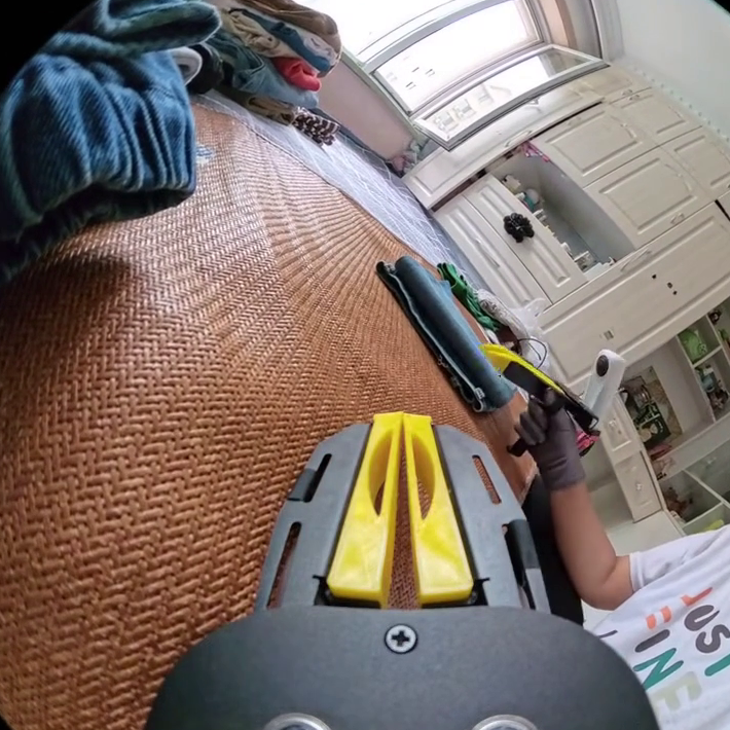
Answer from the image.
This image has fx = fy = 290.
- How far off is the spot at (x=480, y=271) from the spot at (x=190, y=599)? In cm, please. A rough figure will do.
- About 305 centimeters, straight-line.
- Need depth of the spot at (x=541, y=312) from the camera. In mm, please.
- It's 2256 millimeters away.
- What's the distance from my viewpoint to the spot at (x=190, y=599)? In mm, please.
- Approximately 82 millimeters.
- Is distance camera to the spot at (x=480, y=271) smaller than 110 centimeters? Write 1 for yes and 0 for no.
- 0
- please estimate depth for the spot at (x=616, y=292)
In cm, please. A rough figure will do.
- The spot at (x=616, y=292) sits about 188 centimeters away.
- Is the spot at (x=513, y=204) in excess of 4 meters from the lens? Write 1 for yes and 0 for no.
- 0
